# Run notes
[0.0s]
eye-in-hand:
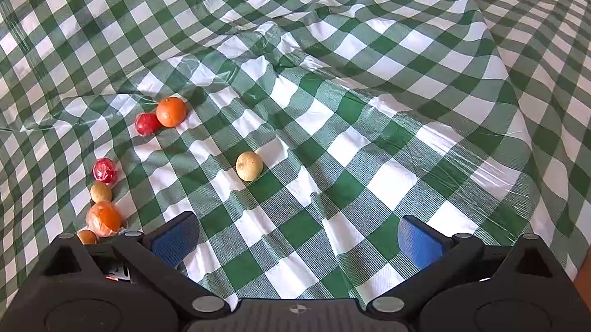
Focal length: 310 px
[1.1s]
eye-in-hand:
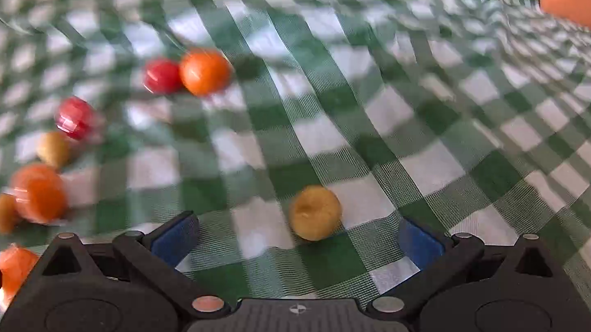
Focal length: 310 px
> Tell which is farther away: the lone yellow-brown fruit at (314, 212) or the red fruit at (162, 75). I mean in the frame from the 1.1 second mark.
The red fruit.
